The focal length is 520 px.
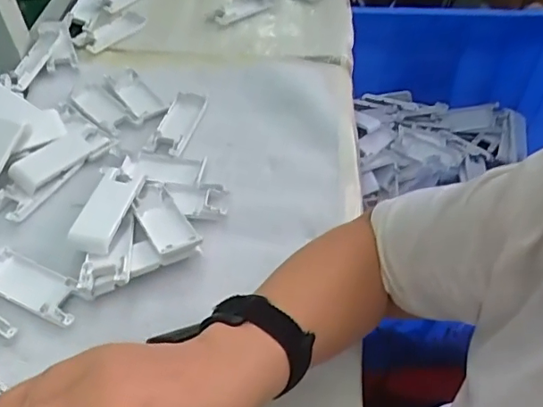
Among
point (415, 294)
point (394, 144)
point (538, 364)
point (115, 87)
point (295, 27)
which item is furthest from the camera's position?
point (394, 144)

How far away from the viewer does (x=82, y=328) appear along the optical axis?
42.0cm

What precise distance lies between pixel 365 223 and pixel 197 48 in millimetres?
406

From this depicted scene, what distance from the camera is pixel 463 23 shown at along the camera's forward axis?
782 millimetres

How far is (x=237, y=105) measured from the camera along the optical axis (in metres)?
0.600

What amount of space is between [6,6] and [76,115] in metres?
0.151

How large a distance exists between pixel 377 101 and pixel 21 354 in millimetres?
686

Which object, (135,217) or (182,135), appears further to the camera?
(182,135)

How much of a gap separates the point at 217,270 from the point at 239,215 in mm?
66

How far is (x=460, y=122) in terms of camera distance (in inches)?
35.48

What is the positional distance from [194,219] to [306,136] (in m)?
0.173

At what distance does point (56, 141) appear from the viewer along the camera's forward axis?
0.545 meters

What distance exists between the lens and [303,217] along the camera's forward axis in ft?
1.686

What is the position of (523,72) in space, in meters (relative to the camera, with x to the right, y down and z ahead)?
(0.434, -0.225, 0.891)

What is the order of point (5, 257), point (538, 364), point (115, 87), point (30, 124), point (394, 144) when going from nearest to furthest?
point (538, 364) < point (5, 257) < point (30, 124) < point (115, 87) < point (394, 144)

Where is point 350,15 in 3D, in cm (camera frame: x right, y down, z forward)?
(11.3, -26.8, 73.8)

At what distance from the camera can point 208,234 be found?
0.482 m

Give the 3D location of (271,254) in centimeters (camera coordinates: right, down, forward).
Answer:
(0.0, 4.8, 48.6)

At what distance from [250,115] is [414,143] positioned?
14.10 inches

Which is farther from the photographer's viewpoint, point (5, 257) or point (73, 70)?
point (73, 70)

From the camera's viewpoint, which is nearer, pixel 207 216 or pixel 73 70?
pixel 207 216

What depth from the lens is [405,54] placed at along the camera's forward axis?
2.764 feet

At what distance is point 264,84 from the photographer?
2.050 ft
